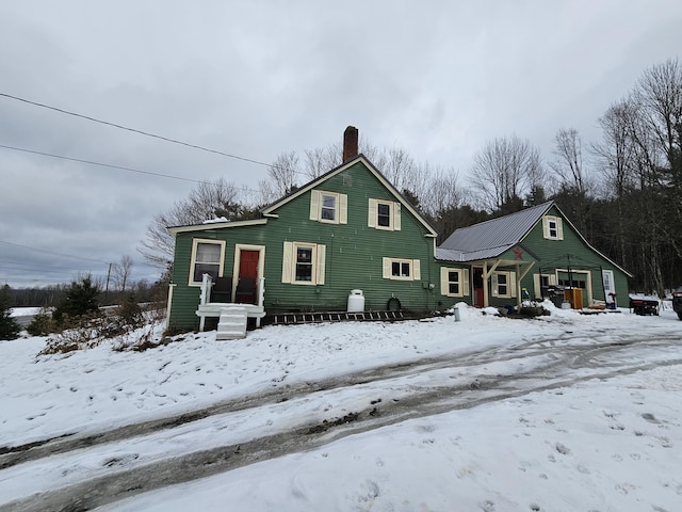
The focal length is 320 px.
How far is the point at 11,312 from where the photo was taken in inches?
713

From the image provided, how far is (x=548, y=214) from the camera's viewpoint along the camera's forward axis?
62.8ft

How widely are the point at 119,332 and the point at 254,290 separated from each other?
4616 millimetres

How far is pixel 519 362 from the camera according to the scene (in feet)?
22.5

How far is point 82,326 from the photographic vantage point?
10820 millimetres

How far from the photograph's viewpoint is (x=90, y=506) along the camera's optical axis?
9.31ft

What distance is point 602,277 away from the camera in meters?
19.2

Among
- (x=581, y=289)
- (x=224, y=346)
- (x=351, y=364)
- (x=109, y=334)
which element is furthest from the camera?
(x=581, y=289)

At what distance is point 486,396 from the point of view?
4.95 metres

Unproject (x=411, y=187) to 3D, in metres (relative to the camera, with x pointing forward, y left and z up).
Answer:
(27.47, -6.12, 5.94)

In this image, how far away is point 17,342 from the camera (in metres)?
12.5

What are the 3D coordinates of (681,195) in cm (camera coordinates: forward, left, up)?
(1983, -2123, 376)

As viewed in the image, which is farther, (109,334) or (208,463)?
(109,334)

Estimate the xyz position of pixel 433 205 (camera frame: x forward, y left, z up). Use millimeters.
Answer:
(30062, -8716, 4786)

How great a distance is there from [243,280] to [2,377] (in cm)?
636

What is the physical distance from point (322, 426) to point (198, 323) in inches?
343

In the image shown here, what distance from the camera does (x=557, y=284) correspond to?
18.5 metres

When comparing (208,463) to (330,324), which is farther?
(330,324)

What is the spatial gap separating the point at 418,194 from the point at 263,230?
18.6 meters

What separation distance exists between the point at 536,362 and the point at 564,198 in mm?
32111

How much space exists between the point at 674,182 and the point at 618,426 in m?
26.2

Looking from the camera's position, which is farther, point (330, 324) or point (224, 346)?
point (330, 324)

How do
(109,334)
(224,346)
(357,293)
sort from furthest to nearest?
(357,293), (109,334), (224,346)
